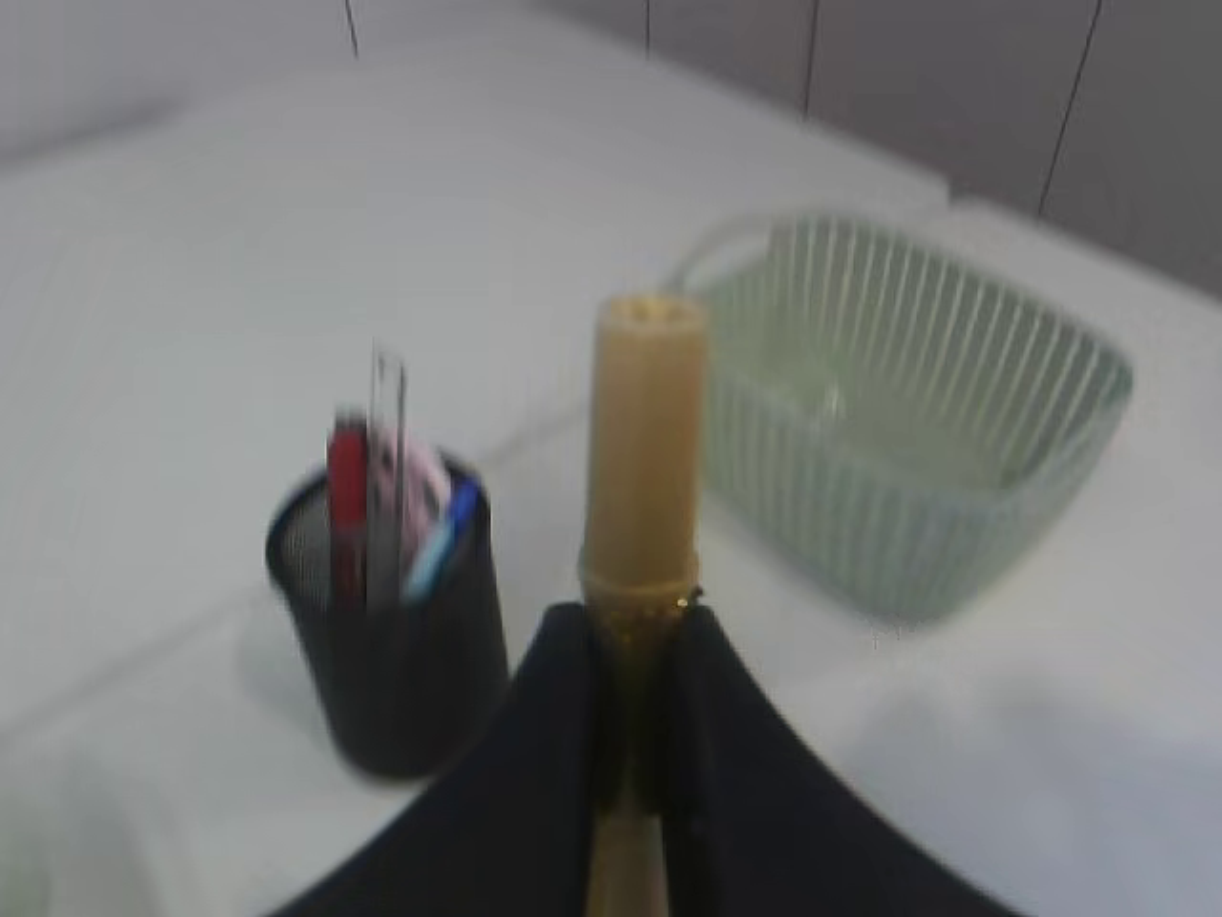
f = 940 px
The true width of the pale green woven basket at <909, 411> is 15.8 cm.
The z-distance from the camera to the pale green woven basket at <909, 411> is 47.2 cm.
